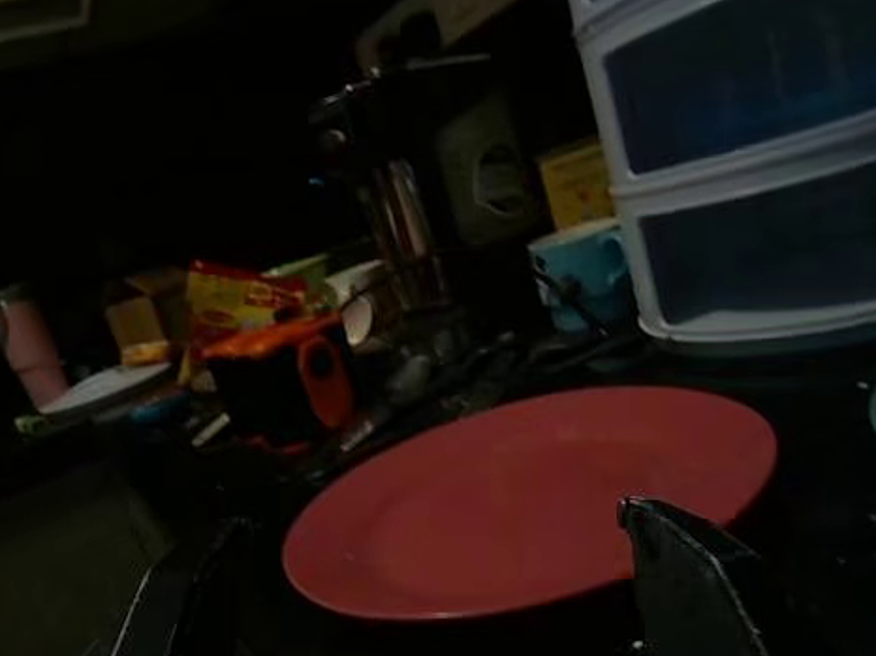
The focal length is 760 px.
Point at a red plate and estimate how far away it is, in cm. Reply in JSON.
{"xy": [480, 517], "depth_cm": 36.8}
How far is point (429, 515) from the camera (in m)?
0.389
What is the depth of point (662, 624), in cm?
9.7
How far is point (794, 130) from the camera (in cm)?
44.3
